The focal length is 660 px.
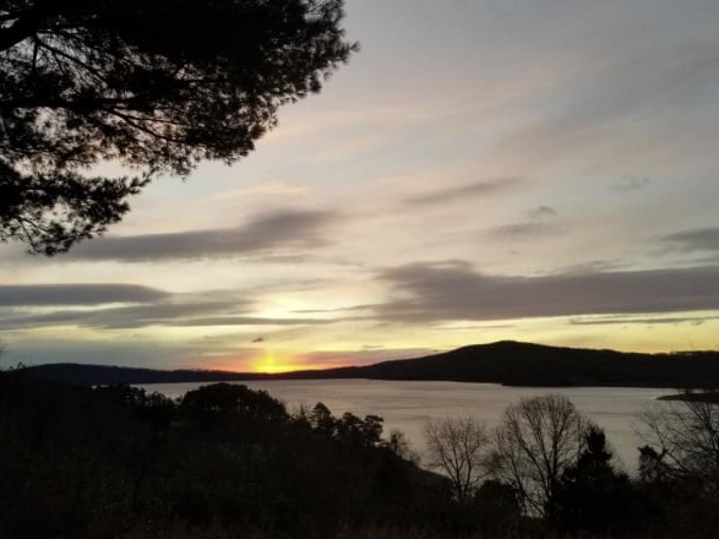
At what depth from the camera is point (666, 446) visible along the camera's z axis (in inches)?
1488

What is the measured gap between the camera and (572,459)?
52.9 m

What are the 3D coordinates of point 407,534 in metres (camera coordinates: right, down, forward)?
(0.56, 3.13, 7.74)

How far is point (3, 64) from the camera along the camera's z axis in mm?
8065

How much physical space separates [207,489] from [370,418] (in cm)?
4541

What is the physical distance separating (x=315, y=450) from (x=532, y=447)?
36.4 m

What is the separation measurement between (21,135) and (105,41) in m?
1.94

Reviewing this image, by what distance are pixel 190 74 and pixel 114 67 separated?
36.0 inches

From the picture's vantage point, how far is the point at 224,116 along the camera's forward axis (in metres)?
8.97

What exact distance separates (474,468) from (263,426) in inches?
1586

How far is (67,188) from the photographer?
29.3 ft

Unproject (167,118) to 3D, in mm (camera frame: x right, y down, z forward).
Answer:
(-2628, -2067, 8936)

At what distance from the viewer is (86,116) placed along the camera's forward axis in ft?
29.0

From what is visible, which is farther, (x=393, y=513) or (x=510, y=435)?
(x=510, y=435)

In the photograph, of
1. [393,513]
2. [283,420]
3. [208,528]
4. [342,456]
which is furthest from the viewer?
[283,420]

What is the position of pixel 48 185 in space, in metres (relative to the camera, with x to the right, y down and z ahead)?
(-4.20, -1.13, 8.82)

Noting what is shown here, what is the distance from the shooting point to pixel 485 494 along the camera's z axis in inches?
1038

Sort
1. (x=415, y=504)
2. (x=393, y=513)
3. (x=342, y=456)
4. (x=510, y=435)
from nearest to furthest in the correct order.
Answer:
(x=393, y=513), (x=415, y=504), (x=342, y=456), (x=510, y=435)

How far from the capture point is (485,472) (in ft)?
178

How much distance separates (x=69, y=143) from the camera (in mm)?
9099

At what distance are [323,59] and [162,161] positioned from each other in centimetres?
274

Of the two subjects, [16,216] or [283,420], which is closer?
[16,216]

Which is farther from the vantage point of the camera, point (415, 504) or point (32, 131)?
point (415, 504)
